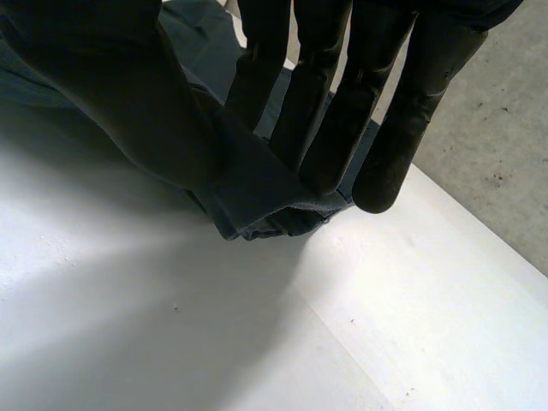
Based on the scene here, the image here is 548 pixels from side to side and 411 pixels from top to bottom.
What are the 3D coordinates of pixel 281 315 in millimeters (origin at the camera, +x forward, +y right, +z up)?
(190, 6, -64)

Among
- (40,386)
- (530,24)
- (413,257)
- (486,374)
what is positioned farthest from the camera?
(530,24)

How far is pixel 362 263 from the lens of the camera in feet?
0.895

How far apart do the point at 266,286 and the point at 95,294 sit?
0.303 feet

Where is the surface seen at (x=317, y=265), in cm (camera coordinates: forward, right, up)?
(24.0, 3.3, -4.4)

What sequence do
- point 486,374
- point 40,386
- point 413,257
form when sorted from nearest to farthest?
point 40,386, point 486,374, point 413,257

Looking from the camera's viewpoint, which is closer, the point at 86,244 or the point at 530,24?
the point at 86,244

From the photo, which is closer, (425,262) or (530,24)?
(425,262)

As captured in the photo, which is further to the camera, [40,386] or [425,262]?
[425,262]

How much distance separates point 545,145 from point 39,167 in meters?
0.685

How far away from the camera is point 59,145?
202 millimetres

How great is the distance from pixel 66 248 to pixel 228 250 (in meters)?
0.086

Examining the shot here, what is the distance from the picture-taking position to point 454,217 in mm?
529

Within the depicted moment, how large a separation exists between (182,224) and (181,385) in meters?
0.091

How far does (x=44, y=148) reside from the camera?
19.4 cm

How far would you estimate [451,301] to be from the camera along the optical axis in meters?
0.305

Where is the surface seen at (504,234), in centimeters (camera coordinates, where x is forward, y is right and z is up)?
(59.6, 41.7, -5.6)

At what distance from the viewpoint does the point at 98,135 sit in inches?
8.92

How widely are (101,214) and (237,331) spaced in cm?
9.5

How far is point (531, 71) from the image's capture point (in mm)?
545

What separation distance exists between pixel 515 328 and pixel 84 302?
39.3cm

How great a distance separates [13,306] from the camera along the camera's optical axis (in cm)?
13.1

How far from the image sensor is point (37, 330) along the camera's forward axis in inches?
5.09
